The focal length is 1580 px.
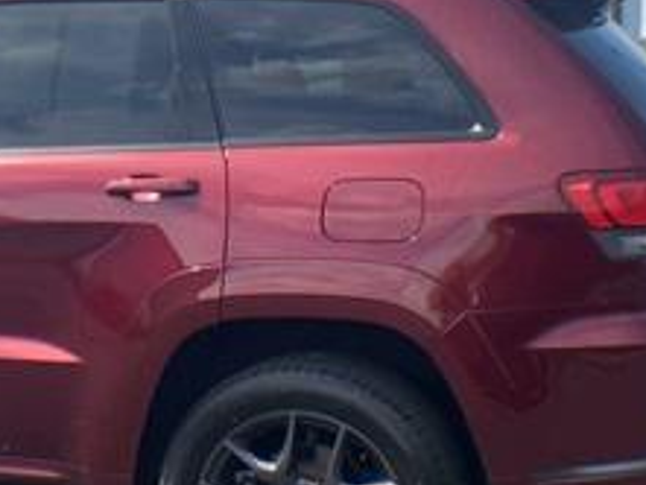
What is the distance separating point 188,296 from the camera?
4190 millimetres

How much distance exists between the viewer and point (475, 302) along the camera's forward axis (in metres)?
4.03

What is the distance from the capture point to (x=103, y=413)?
4.35 meters

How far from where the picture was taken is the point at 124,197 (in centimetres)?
429

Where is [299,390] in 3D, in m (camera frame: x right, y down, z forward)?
(-0.06, 0.39, 4.15)

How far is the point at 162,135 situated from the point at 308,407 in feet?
2.83

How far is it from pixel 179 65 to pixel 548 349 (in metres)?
1.30

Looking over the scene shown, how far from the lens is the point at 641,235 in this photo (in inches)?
160

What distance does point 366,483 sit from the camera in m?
4.20

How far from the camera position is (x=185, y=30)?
4.49 m

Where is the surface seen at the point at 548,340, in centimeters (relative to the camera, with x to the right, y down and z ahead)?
(56, 25, 403)

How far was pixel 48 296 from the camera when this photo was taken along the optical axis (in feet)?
14.3

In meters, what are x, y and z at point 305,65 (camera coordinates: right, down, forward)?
(-0.05, -0.48, 4.34)

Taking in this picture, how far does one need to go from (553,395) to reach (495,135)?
679mm

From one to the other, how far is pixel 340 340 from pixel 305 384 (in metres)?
0.18

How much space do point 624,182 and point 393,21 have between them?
763 millimetres

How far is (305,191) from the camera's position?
415cm

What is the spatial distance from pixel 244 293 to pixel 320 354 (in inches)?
10.9
